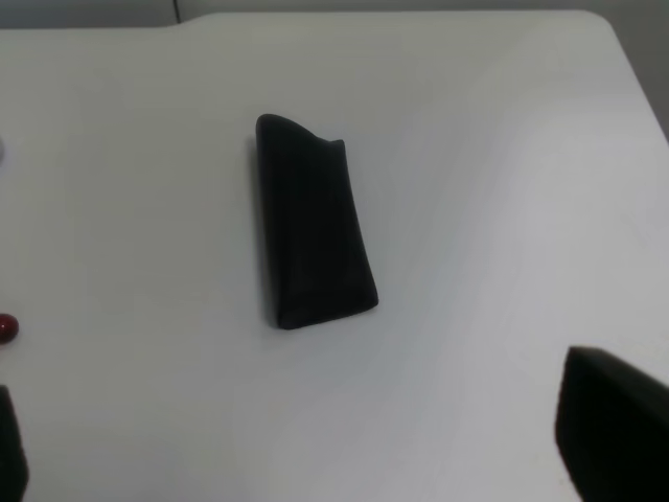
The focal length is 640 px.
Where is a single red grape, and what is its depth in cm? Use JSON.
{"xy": [5, 327], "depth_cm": 38.0}
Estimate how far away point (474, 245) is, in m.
0.441
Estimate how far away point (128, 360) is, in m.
0.383
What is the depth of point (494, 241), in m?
0.444
